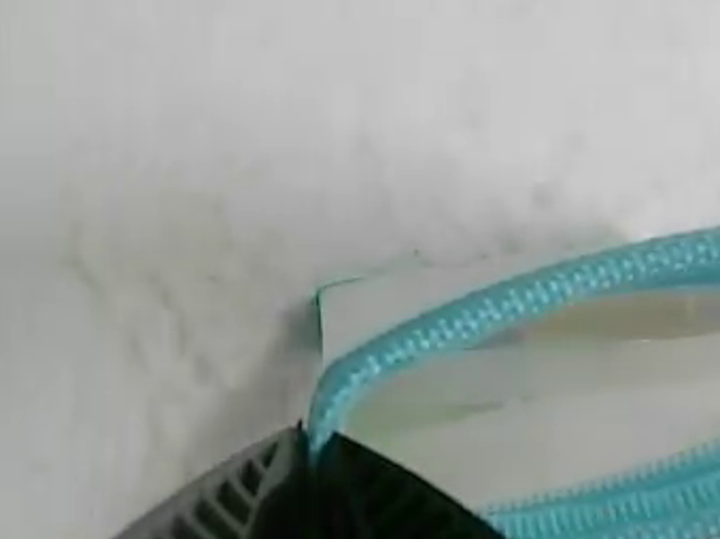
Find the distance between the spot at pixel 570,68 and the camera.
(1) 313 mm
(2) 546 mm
1
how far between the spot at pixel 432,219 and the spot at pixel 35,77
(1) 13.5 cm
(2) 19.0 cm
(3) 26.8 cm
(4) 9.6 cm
1
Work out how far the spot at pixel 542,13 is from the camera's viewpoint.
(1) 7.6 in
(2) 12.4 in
2
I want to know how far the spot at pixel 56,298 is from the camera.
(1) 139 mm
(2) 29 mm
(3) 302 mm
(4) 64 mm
3
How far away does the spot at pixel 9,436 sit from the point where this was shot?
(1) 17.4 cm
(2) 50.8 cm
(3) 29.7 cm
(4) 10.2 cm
3
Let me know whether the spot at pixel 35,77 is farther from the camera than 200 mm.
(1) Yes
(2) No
1
